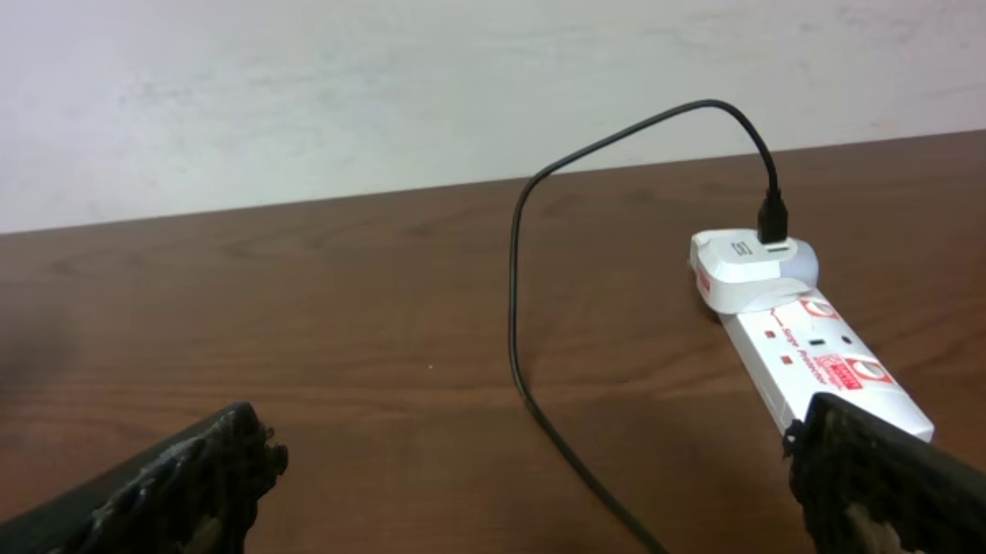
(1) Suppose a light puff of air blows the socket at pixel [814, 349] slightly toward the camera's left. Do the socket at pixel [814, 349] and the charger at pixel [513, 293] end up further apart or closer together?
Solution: Closer together
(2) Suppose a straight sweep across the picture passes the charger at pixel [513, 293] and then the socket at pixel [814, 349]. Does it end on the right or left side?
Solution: Right
